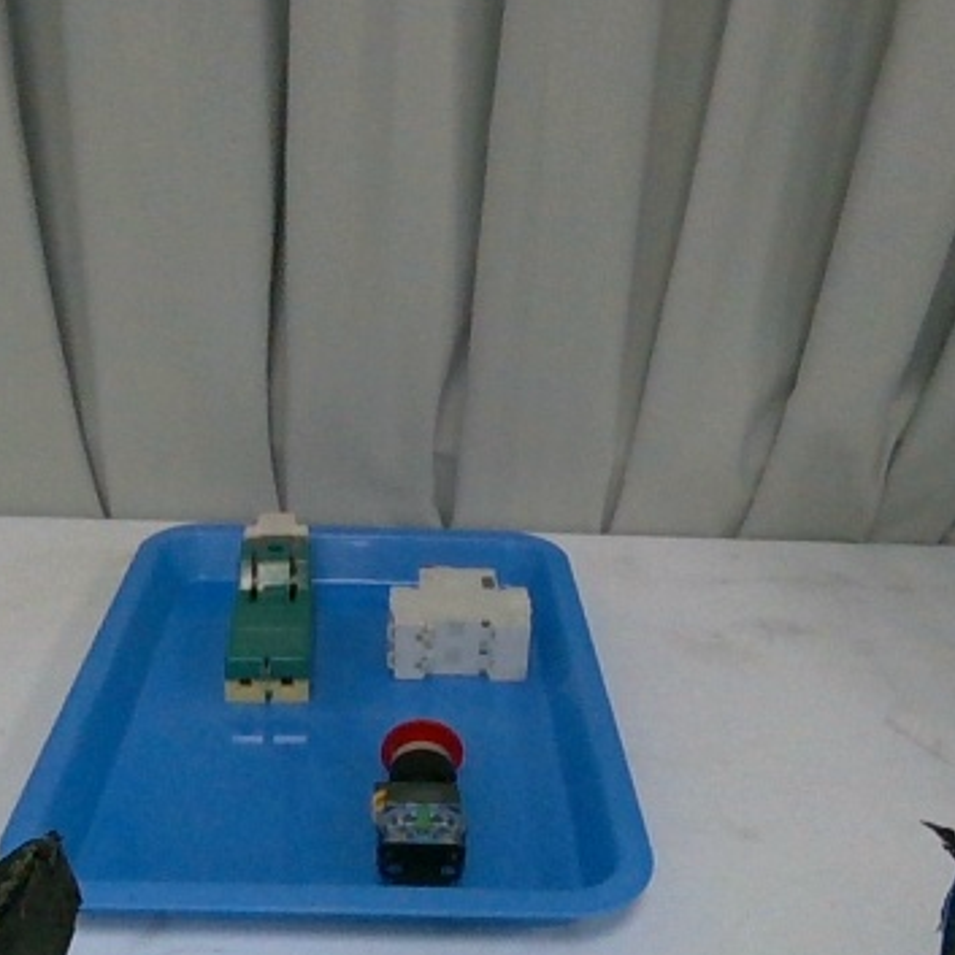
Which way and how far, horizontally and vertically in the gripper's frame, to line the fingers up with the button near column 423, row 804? right 3 mm, down 224 mm
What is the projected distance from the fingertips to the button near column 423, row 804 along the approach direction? roughly 277 mm
